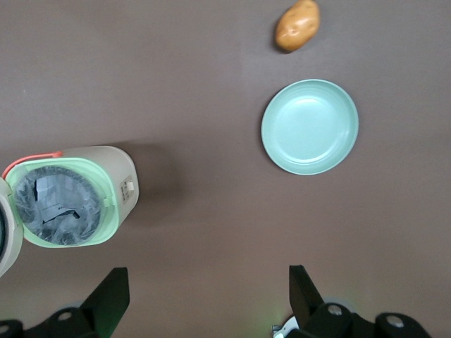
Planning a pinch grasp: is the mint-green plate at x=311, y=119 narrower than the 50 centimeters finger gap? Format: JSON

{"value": true}

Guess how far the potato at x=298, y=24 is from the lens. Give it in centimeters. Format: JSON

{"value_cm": 48.3}

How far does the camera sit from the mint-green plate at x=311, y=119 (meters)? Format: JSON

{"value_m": 0.574}

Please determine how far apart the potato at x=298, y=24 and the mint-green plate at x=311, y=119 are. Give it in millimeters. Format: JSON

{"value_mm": 185}

